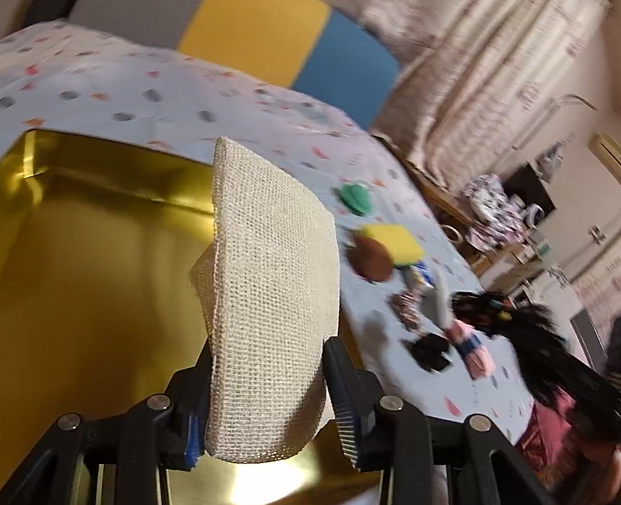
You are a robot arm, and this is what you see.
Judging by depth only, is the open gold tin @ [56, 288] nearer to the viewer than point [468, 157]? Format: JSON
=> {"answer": true}
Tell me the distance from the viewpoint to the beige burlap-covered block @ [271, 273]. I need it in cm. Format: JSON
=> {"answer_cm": 10.4}
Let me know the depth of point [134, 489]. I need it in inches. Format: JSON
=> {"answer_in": 1.5}
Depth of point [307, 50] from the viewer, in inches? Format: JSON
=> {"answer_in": 33.5}
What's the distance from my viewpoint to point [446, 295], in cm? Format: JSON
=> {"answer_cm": 47.0}
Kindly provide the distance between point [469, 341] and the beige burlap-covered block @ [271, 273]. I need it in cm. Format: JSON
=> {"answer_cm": 47.7}
